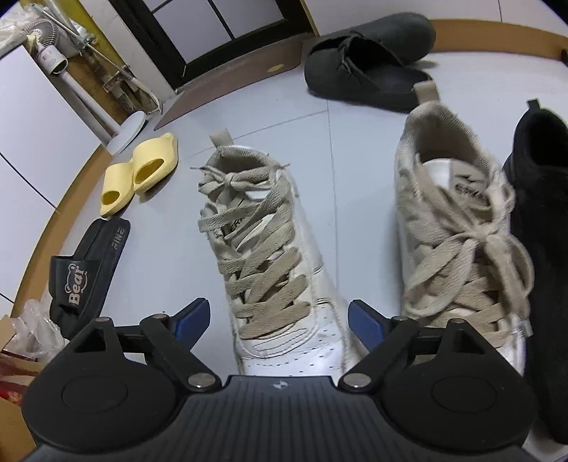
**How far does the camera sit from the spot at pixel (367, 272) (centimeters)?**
23.6 cm

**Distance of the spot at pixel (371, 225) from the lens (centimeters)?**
26.1 cm

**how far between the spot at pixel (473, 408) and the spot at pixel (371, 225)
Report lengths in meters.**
0.235 m

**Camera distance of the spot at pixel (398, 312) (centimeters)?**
20.3 cm

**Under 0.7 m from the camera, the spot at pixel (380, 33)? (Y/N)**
Y

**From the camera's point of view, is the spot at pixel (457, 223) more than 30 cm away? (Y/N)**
N

